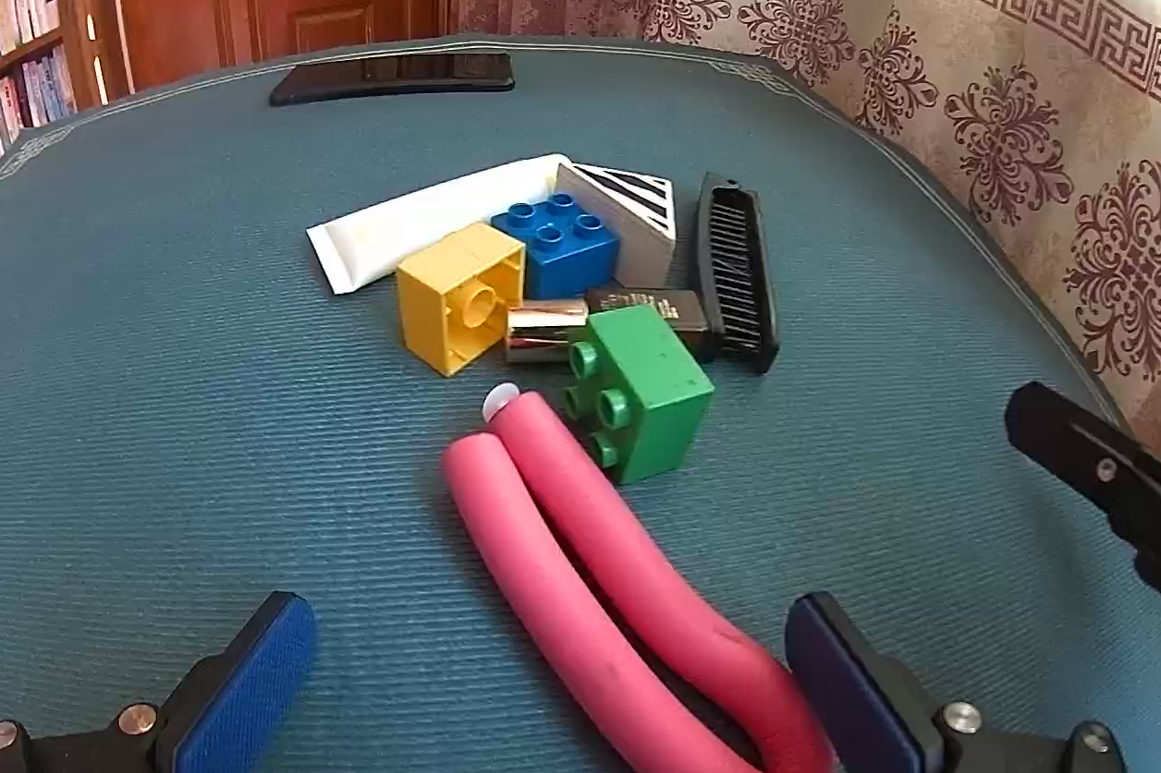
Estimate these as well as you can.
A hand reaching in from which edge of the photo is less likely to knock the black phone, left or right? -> Right.
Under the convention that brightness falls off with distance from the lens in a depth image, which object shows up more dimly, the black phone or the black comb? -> The black phone.
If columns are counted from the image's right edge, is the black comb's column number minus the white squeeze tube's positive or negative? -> Negative.
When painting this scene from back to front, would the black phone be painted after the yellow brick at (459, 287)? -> No.
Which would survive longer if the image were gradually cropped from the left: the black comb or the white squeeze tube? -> The black comb.
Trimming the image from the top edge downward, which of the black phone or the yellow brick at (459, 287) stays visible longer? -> The yellow brick.
